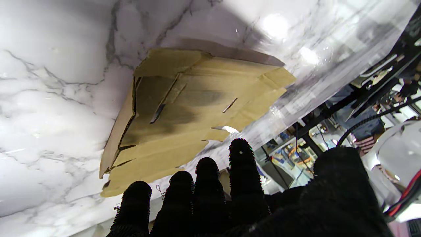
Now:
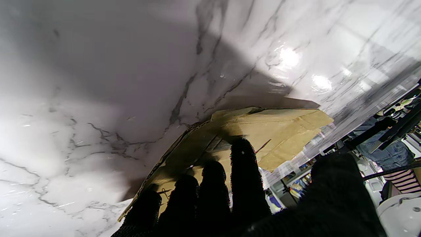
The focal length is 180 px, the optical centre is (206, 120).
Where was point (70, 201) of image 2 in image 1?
[18, 147]
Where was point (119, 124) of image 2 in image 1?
[44, 56]
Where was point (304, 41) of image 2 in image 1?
out of view
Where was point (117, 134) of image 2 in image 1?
[46, 68]
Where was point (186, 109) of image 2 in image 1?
[123, 46]
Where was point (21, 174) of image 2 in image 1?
out of view
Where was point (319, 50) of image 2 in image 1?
out of view
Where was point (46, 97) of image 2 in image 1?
out of view
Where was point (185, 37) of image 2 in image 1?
out of view
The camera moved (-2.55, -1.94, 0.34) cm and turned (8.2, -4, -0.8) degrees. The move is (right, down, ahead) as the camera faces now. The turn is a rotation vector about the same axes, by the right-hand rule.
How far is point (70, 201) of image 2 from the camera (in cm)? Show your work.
In image 1: (18, 147)
Lens distortion: small
With the camera's turn undone = (18, 147) rotated by (-8.2, 4, 0.8) degrees = (37, 169)
Shift in x = 37 − 70 = -33 px
Pixels from centre = 37 − 206 = -169 px
Depth = (focal length × move right − pixels from centre × move ahead) / shift = (180 × (-2.55) − (-169) × 0.34) / (-33) = (-459 − (-57.46)) / (-33) = -401.54 / (-33) = 12.2 cm
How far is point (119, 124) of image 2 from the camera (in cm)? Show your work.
In image 1: (44, 56)
Lens distortion: small
With the camera's turn undone = (44, 56) rotated by (-8.2, 4, 0.8) degrees = (72, 85)
Shift in x = 72 − 119 = -47 px
Pixels from centre = 72 − 206 = -134 px
Depth = (focal length × move right − pixels from centre × move ahead) / shift = (180 × (-2.55) − (-134) × 0.34) / (-47) = (-459 − (-45.56)) / (-47) = -413.44 / (-47) = 8.8 cm
